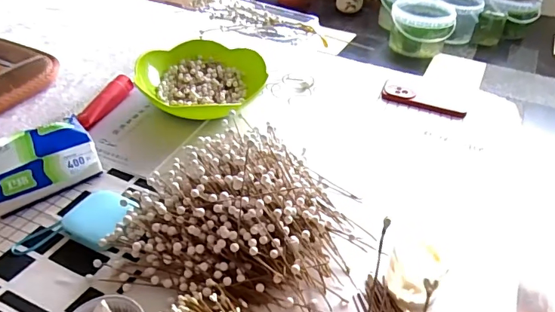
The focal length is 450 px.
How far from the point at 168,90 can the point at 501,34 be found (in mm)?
1902

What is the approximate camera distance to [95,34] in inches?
39.45

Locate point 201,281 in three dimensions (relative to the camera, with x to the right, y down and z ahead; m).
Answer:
(-0.088, 0.146, 0.511)

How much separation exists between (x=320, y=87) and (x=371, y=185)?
299 mm

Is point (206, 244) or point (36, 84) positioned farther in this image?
point (36, 84)

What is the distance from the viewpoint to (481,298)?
1.764 ft

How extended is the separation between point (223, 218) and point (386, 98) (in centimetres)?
49.5

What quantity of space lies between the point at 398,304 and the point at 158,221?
0.998ft

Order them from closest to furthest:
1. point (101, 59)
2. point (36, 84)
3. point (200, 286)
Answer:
point (200, 286) < point (36, 84) < point (101, 59)

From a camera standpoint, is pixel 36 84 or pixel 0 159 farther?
pixel 36 84

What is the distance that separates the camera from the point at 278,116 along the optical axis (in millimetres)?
801

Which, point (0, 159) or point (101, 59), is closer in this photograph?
point (0, 159)

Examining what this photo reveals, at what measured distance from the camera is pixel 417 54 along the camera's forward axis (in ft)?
6.708

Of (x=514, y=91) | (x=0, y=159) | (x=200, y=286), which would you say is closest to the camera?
(x=200, y=286)

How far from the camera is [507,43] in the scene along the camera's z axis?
2201 mm

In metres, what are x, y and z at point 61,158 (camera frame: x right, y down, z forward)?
(-0.300, 0.004, 0.618)

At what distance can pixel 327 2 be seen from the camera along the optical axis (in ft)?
8.556

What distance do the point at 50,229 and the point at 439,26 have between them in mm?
1824

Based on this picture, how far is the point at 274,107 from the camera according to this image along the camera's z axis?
831 mm

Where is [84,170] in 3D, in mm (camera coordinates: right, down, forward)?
(-274, 21, 632)

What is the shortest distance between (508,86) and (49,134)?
5.827 feet

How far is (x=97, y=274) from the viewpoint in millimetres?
528

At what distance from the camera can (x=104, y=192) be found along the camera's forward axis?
2.074ft
